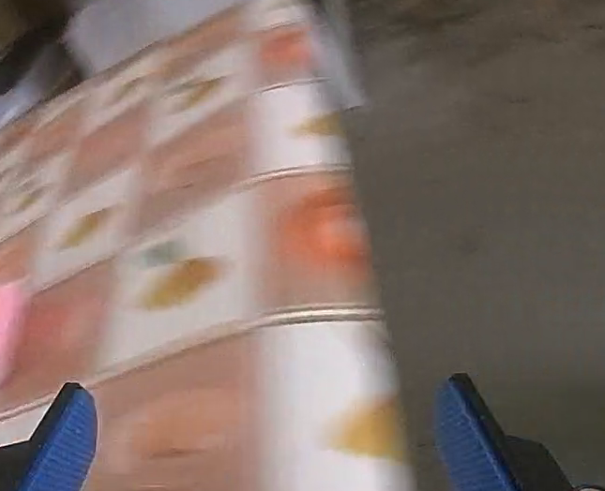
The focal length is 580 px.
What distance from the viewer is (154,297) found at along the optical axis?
11.52 inches

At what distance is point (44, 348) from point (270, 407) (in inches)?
6.91

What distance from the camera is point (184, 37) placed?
1.764ft

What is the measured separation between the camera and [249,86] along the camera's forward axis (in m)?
0.40

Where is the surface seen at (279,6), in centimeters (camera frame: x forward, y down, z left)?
(48.0, -21.2, 1.9)

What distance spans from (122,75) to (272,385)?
45.1 centimetres

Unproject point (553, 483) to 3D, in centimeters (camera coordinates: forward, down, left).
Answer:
(7.9, 3.7, -4.0)

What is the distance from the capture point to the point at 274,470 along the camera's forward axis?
0.19 metres

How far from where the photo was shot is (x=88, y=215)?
394 millimetres

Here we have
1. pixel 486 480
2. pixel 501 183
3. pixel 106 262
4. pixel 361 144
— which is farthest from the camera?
pixel 361 144

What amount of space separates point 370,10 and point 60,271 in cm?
129.3

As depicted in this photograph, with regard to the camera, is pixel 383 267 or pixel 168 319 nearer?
pixel 168 319

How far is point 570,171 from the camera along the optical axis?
2.643 ft

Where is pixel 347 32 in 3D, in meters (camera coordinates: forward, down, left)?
(1.419, -0.550, -0.121)

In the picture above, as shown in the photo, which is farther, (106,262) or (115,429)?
(106,262)

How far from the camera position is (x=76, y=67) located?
55.57 inches

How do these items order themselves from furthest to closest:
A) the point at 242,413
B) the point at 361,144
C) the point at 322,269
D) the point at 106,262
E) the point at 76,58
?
1. the point at 76,58
2. the point at 361,144
3. the point at 106,262
4. the point at 322,269
5. the point at 242,413

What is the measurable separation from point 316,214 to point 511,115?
77.7cm

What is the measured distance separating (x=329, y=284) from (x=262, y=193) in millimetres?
77

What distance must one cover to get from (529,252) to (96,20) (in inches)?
47.46

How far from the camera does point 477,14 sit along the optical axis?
1.18m

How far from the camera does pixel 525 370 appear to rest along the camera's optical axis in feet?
2.15

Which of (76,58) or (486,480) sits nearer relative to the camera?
(486,480)
